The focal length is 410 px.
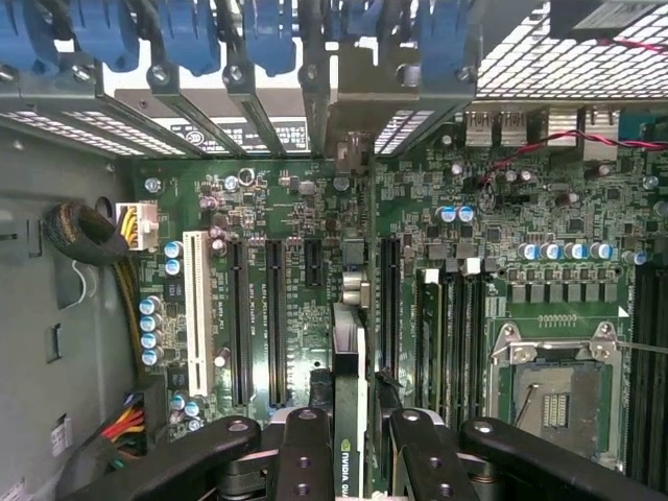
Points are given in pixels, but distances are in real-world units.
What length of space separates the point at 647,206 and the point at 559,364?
0.331ft

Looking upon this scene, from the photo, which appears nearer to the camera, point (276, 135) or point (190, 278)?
point (276, 135)

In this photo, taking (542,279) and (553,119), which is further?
(542,279)

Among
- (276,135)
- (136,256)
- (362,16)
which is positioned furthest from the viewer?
(136,256)

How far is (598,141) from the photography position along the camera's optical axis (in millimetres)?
189

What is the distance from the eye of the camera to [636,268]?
0.228 m

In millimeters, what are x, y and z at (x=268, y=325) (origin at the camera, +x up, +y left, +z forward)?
(-38, 35, 225)

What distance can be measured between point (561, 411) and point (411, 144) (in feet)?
0.574

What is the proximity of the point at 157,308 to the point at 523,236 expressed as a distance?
203 mm

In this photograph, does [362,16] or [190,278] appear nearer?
[362,16]

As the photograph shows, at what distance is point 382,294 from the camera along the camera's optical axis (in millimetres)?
224

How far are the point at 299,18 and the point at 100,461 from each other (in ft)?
0.612

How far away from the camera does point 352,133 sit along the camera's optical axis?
0.156 metres

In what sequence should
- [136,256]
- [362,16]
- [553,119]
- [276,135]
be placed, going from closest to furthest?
[362,16] → [276,135] → [553,119] → [136,256]

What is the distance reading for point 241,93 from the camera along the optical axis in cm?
11.2

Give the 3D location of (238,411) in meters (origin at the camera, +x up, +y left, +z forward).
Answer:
(-0.087, 0.053, 0.228)

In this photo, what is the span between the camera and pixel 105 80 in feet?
0.363

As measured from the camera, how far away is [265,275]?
223 mm

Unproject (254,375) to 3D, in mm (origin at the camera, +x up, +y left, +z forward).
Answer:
(-66, 43, 226)

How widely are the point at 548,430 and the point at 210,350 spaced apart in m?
0.196

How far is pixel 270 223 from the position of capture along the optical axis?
22.2cm

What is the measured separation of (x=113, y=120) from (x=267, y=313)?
123 mm

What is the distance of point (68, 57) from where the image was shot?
106mm
